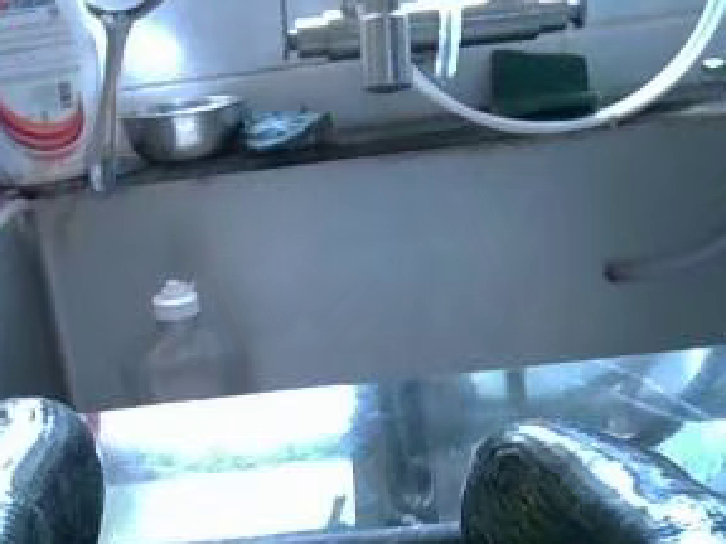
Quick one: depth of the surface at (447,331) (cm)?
69.7 cm

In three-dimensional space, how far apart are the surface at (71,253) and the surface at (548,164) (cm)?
31.1 cm

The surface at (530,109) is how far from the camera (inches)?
26.2 in

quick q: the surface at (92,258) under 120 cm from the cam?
Yep

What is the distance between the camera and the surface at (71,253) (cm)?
65.8 cm

